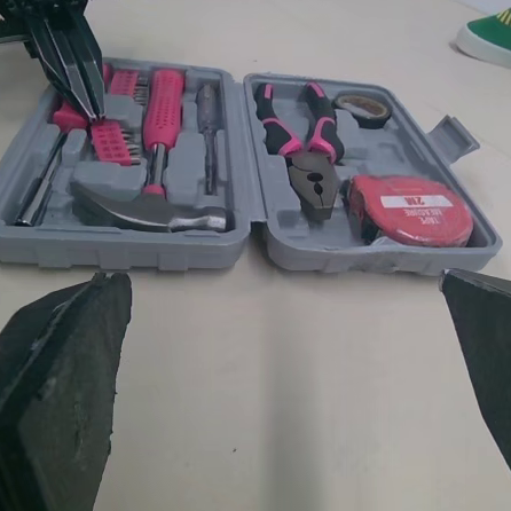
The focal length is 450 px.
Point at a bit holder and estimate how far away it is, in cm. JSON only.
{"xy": [109, 140], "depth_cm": 25.9}
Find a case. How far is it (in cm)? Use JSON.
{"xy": [120, 249], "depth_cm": 19.8}
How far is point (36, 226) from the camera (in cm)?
20.7
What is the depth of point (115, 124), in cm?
27.1
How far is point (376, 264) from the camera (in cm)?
21.9
